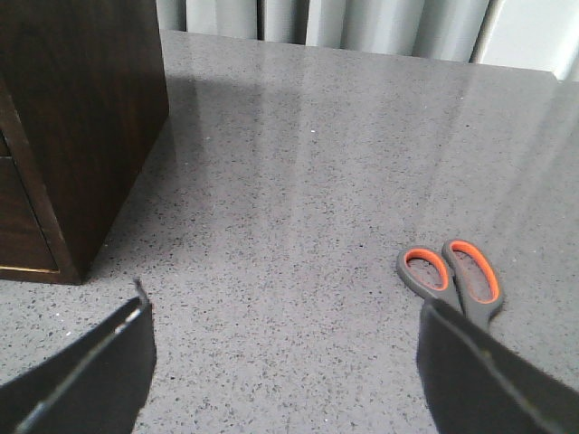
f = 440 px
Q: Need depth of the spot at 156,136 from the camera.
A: The depth is 478 millimeters.
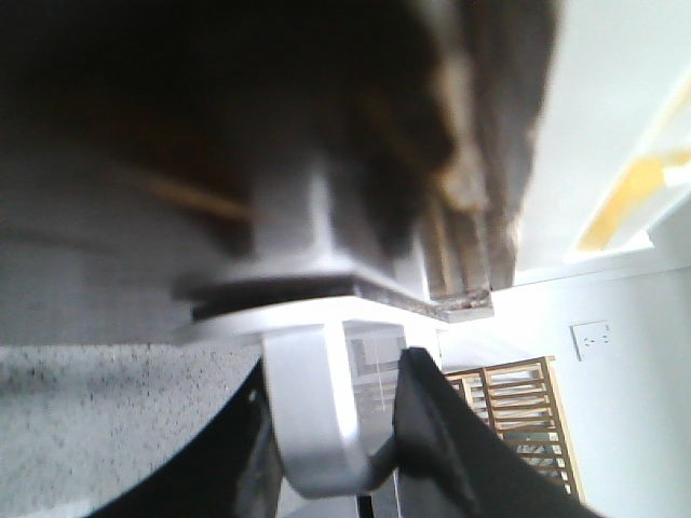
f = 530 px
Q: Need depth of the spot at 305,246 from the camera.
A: The depth is 89 millimeters.
